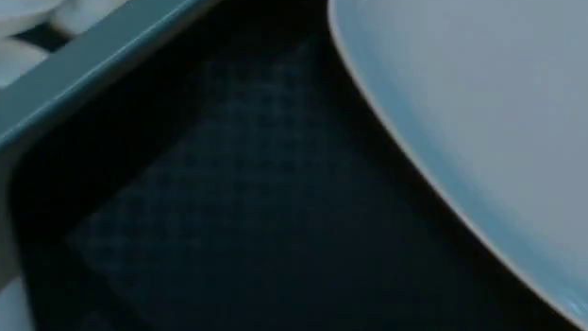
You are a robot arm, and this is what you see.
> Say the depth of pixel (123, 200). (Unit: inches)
roughly 14.0 inches
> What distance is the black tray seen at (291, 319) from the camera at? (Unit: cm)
roughly 35.3 centimeters
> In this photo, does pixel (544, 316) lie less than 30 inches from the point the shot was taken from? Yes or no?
yes
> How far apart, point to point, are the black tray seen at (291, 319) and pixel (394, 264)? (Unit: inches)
roughly 2.0 inches
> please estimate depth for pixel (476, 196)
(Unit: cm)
roughly 38.3 centimeters
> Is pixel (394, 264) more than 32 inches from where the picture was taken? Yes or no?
no
